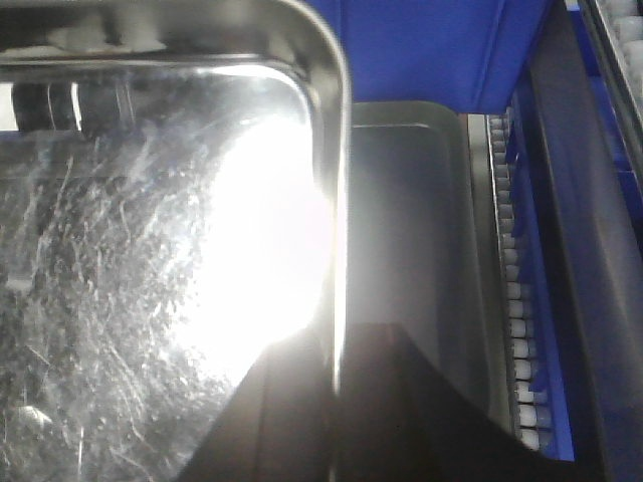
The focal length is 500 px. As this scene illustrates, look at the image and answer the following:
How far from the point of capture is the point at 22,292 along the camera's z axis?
0.189m

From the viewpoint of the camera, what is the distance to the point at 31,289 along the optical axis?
0.623ft

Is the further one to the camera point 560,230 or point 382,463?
point 560,230

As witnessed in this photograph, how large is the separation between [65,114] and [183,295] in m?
0.092

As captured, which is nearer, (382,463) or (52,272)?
(382,463)

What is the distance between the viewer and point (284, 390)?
91 mm

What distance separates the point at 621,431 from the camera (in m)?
0.234

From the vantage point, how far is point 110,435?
171mm

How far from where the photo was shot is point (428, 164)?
1.229 ft

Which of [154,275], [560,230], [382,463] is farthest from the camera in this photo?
[560,230]

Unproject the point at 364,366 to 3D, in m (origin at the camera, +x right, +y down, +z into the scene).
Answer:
(0.008, 0.027, 0.096)

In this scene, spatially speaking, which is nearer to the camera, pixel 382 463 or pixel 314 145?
pixel 382 463

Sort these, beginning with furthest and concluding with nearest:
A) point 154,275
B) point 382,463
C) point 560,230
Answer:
point 560,230
point 154,275
point 382,463

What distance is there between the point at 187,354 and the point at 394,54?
0.849 ft

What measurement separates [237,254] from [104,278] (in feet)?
0.166

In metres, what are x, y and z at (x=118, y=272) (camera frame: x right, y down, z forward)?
(-0.076, 0.018, 0.188)

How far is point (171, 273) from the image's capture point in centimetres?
18.6

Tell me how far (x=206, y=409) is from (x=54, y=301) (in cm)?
7.2

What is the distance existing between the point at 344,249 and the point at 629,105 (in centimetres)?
26.8

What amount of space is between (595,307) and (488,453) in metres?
0.232

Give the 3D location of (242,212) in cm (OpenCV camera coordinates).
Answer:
(-3.0, -0.5, 19.3)

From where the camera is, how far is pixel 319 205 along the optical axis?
0.183 m

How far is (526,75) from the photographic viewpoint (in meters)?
0.365
